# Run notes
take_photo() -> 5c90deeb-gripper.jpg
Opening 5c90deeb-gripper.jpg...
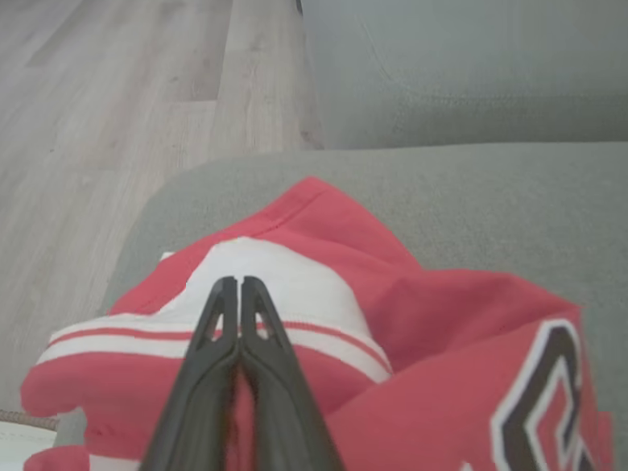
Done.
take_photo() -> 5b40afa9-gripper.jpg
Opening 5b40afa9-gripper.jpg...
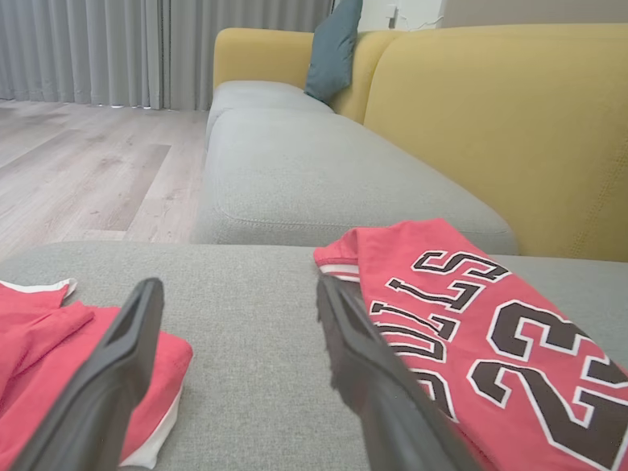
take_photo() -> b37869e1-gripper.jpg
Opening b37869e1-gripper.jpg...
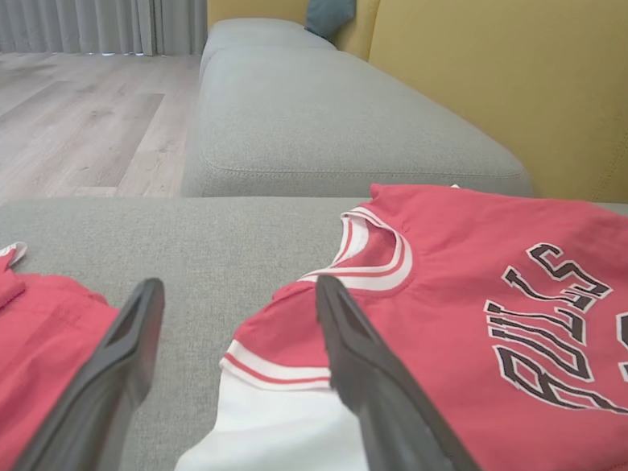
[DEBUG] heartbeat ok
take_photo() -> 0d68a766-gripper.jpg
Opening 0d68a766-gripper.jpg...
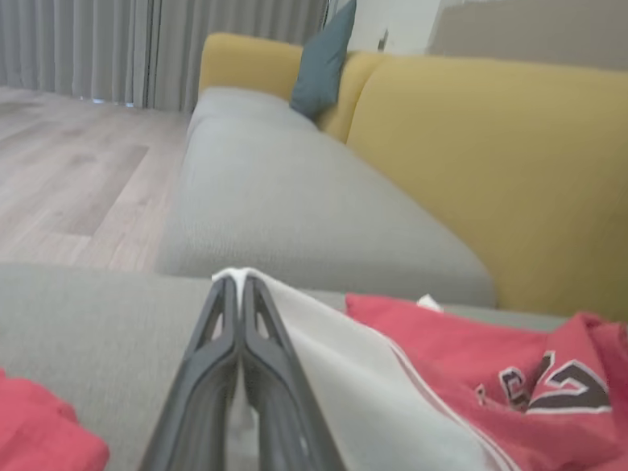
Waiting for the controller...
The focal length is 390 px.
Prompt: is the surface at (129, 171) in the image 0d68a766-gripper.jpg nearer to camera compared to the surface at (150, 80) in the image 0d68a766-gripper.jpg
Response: yep

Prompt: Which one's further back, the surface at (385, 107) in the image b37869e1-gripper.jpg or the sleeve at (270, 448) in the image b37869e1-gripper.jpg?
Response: surface at (385, 107) in the image b37869e1-gripper.jpg

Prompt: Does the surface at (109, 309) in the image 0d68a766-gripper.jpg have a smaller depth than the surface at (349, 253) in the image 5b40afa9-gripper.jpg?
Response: yep

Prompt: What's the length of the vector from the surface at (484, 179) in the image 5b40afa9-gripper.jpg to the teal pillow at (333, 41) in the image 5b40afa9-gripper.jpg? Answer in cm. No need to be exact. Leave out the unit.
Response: 122

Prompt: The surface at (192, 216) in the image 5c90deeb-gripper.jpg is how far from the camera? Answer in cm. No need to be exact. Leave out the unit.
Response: 31

